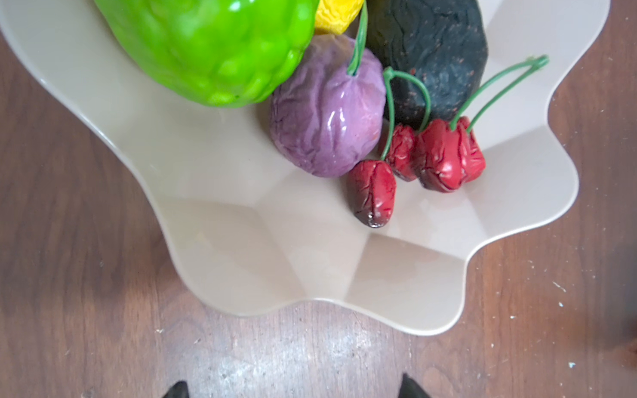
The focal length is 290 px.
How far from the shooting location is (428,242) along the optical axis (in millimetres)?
158

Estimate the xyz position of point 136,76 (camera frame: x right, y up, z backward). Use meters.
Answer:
(-0.071, 0.044, -0.112)

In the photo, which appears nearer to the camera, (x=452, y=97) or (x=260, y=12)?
(x=260, y=12)

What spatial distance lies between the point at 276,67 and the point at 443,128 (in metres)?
0.083

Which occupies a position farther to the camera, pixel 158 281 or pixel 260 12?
pixel 158 281

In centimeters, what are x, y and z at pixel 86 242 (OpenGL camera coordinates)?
(-11.5, -2.0, -13.3)

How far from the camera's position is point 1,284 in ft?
0.396

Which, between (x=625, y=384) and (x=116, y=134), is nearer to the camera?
(x=116, y=134)

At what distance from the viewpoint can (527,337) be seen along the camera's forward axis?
0.243 meters

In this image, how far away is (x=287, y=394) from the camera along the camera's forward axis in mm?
169

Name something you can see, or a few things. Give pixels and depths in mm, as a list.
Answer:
- fruit bowl (247, 237): 123 mm

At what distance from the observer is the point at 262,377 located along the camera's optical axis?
163 mm

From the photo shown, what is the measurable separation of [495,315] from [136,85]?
27.2 centimetres

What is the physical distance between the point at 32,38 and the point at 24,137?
71 millimetres

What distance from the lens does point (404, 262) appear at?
5.89 inches

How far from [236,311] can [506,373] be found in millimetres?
246

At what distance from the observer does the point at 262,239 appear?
12.8 cm

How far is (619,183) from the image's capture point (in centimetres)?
28.4
